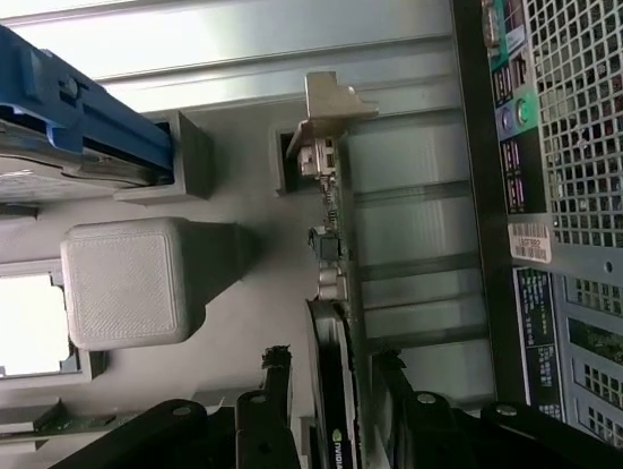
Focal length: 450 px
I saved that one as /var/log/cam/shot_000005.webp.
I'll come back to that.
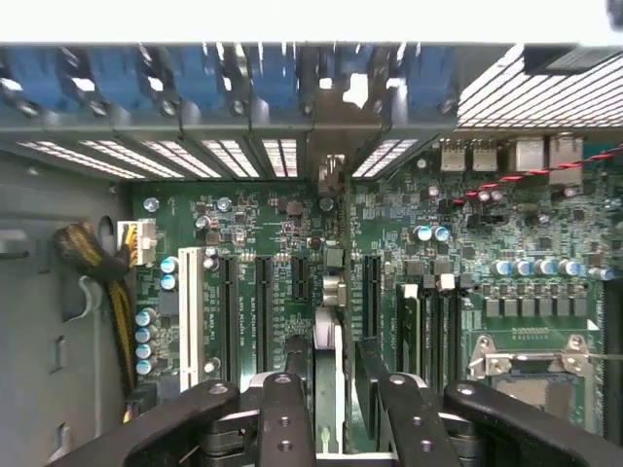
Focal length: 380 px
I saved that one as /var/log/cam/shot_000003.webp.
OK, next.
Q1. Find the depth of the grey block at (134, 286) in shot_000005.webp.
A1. 98 millimeters

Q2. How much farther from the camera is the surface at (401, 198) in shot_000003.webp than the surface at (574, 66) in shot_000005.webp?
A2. 64 millimeters

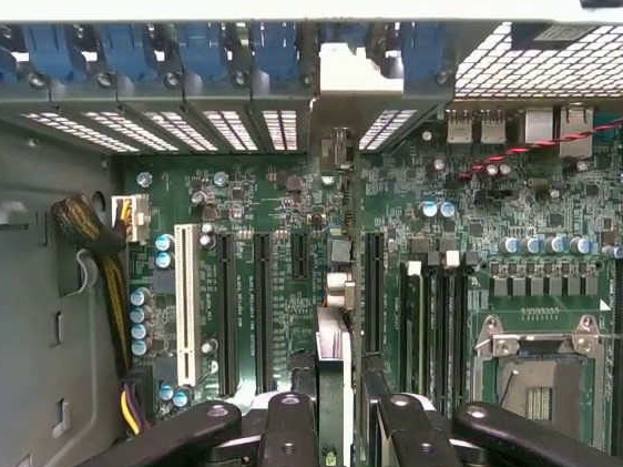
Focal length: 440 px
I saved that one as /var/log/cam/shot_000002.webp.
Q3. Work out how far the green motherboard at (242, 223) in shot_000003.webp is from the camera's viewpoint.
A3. 221 millimeters

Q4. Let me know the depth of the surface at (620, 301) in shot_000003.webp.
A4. 225 millimeters

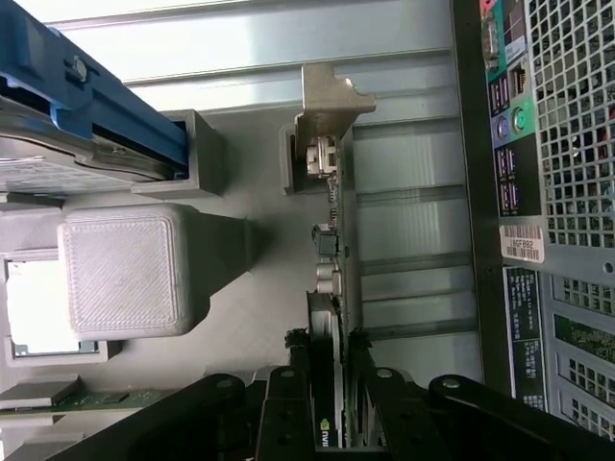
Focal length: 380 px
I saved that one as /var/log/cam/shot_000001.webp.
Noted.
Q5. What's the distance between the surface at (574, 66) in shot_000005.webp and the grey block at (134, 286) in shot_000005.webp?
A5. 163 millimeters

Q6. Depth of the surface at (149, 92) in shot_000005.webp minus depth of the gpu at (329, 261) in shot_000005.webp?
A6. 73 millimeters

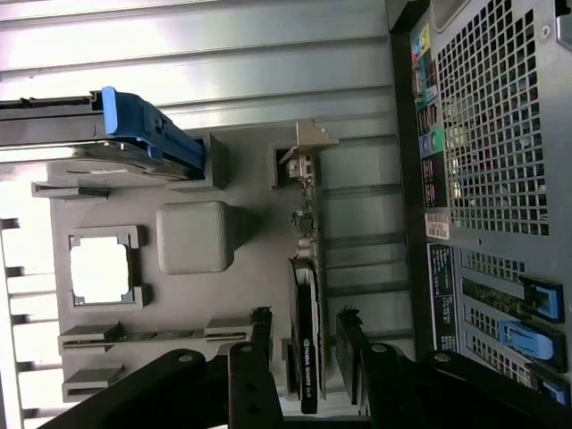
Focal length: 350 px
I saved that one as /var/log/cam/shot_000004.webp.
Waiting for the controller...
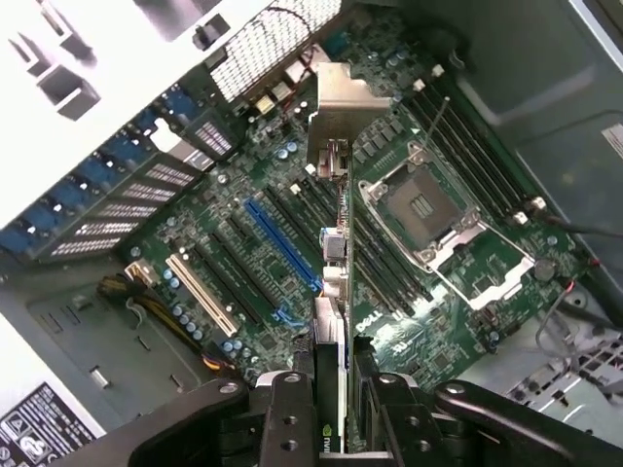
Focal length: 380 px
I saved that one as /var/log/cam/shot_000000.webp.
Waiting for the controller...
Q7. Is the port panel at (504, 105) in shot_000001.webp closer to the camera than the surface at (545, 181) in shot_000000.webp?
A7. Yes

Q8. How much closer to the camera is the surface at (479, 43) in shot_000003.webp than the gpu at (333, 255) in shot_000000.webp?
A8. 80 millimeters

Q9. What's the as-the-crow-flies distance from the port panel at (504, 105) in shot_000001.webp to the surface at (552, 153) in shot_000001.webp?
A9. 43 millimeters

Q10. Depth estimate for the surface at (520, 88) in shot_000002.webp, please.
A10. 189 millimeters

